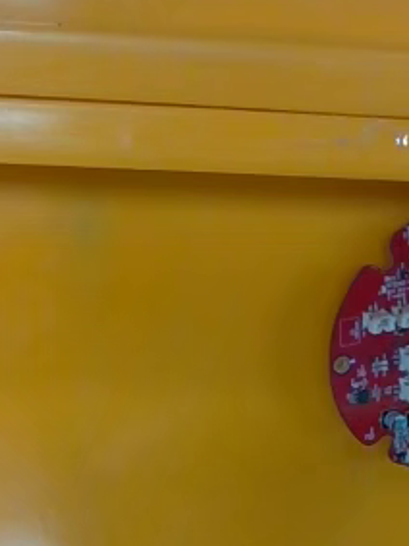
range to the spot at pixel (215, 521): 28.3 centimeters
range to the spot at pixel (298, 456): 28.2 centimeters
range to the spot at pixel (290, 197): 26.1 centimeters
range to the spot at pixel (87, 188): 25.0 centimeters
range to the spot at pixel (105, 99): 18.3 centimeters
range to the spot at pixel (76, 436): 26.7 centimeters
